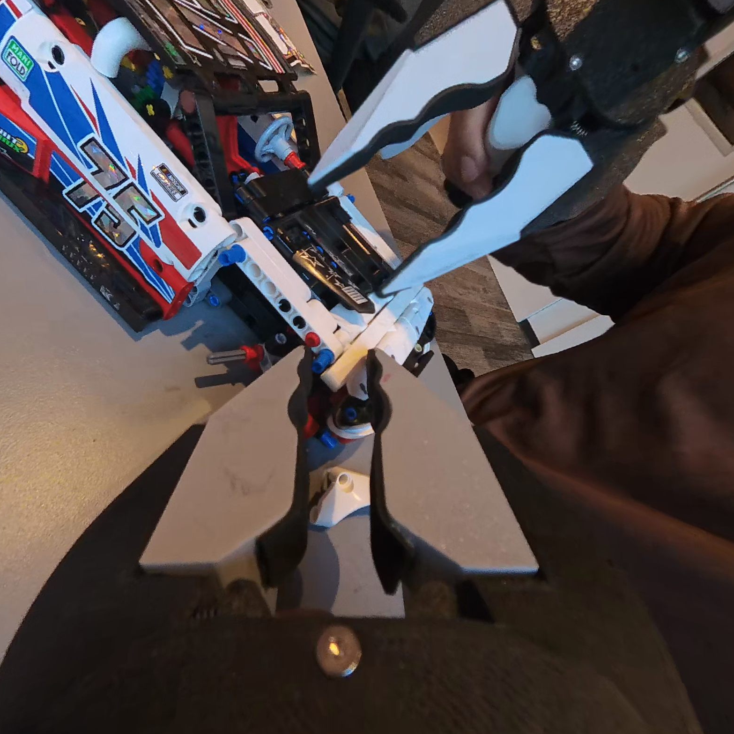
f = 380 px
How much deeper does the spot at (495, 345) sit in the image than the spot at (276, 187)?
2013 millimeters
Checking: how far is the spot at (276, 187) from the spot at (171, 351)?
79 millimeters
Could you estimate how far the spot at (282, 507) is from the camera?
71 millimeters
